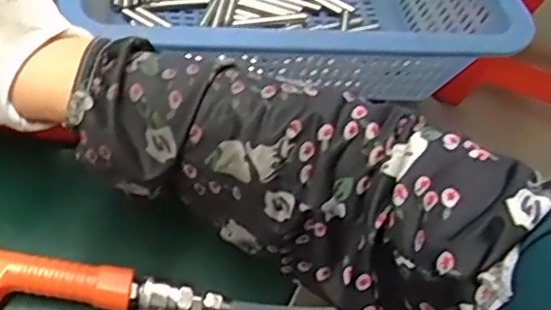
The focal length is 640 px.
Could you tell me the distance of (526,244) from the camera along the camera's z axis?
0.270 m

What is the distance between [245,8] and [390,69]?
0.137 meters

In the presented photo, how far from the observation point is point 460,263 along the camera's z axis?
0.272 meters

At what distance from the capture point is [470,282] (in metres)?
0.271

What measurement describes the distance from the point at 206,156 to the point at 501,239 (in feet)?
0.433

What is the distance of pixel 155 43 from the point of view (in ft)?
1.186

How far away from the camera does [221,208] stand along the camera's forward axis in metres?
0.345

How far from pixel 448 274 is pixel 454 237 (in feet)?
0.049

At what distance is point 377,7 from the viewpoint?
22.38 inches

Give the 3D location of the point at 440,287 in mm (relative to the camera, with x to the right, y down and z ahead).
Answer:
(63, 51, 280)

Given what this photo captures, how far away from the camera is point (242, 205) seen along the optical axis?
0.333 meters

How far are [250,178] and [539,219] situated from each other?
0.121 m

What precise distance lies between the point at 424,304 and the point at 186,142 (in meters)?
0.127

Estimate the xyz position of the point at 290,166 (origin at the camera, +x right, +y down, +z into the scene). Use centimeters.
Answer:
(0.6, 0.5, 31.8)

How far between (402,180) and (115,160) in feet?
0.434

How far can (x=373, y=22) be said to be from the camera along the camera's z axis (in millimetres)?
557

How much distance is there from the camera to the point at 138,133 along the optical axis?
313mm

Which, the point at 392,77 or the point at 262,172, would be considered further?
the point at 392,77

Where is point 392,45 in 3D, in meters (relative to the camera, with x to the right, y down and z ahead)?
(0.069, -0.068, 0.401)
